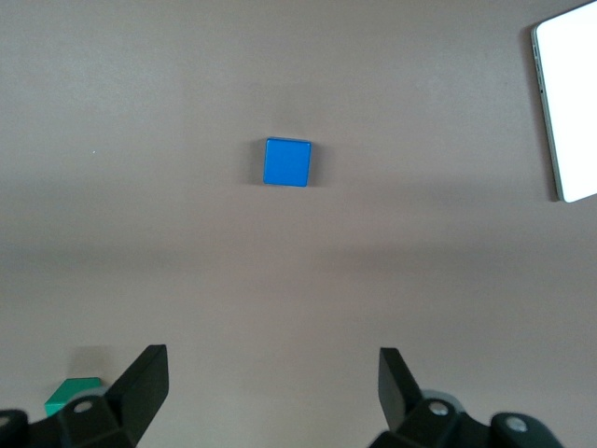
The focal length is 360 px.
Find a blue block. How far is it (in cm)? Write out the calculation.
Location: (286, 156)
Edge pixels: (284, 185), (289, 139)
Apparent size = √((289 − 284)² + (185 − 139)²) = 46 px
Actual size ≈ 5.1 cm
Distance from the camera = focal length × actual size / apparent size = 360 × 5.1 / 46 = 39.9 cm
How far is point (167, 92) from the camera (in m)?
0.420
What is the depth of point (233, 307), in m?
0.499
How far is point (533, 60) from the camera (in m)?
0.424
